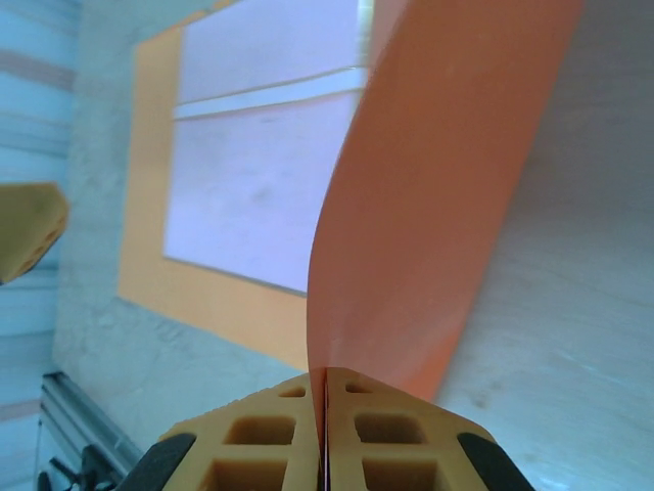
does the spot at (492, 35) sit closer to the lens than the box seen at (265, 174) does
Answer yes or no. yes
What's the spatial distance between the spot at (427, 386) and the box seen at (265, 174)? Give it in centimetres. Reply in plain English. roughly 13.0 cm
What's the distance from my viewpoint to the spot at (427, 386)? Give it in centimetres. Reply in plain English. About 19.6 cm from the camera.
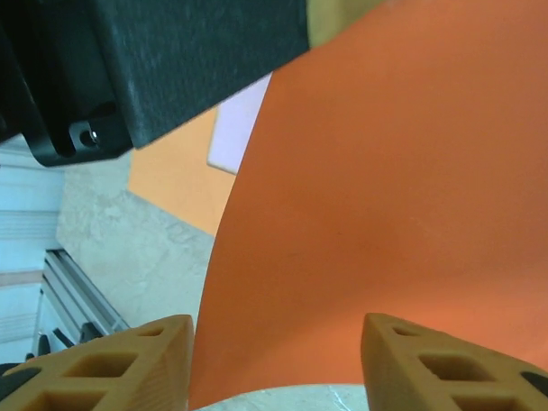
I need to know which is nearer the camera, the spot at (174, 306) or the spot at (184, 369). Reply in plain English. It looks like the spot at (184, 369) is nearer.
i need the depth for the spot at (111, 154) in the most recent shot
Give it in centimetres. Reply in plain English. Looks like 6.8 cm.
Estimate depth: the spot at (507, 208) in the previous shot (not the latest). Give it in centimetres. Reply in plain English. Roughly 18.6 cm from the viewpoint.
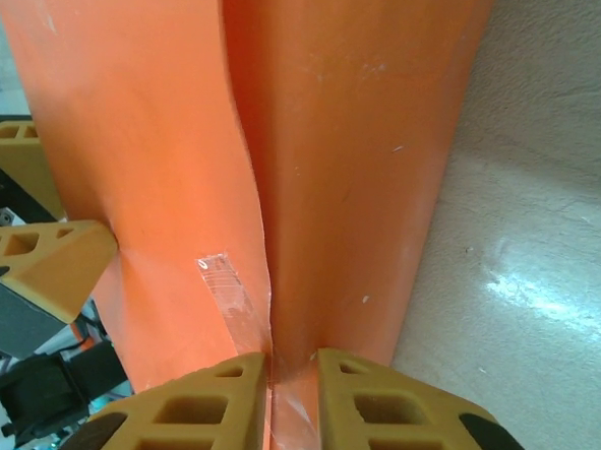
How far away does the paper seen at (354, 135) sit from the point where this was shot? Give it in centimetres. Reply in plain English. Approximately 7.1 cm.
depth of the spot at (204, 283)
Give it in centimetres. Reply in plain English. Its depth is about 10.4 cm.
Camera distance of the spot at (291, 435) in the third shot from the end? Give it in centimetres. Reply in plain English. The spot at (291, 435) in the third shot from the end sits about 7.2 cm away.
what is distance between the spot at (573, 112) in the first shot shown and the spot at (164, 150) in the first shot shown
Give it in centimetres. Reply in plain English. That's roughly 35.8 cm.
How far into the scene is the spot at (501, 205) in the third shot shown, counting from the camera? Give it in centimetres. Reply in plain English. 11.2 cm or so.
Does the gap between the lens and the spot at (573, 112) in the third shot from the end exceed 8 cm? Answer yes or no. yes
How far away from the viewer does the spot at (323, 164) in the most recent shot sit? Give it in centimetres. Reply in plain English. Depth: 7.1 cm.
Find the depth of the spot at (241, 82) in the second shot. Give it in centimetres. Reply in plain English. Roughly 5.8 cm from the viewpoint.
